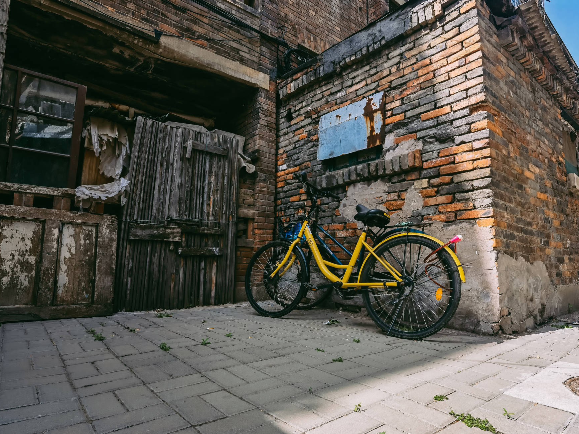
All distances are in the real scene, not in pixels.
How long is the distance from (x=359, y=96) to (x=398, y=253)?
2146 millimetres

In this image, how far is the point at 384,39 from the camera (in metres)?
3.91

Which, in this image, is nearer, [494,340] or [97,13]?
[494,340]

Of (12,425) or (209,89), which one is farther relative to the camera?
(209,89)

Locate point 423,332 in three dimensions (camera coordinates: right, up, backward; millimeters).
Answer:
(1110, -957, -2673)

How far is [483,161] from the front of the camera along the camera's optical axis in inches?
116

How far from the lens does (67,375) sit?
180 cm

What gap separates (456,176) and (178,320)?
3.14 metres

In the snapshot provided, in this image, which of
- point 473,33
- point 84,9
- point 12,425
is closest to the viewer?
point 12,425

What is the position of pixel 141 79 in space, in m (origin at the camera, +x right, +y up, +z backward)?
(-2.19, 2.04, -4.87)

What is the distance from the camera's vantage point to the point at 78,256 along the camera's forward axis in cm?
356

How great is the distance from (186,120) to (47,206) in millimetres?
2629

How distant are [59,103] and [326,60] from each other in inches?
137

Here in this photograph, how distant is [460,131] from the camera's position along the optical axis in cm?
313

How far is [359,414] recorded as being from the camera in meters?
1.39

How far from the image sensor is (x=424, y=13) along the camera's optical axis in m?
3.49

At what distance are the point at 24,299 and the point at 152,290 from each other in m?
1.23

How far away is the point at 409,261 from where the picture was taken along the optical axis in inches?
129

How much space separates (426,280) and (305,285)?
125 centimetres

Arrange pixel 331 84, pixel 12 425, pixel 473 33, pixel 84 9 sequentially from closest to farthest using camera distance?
pixel 12 425, pixel 473 33, pixel 84 9, pixel 331 84

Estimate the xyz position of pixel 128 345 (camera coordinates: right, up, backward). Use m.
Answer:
(-1.18, -0.94, -2.42)

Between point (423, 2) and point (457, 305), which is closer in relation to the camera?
point (457, 305)

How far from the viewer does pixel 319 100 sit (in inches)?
191
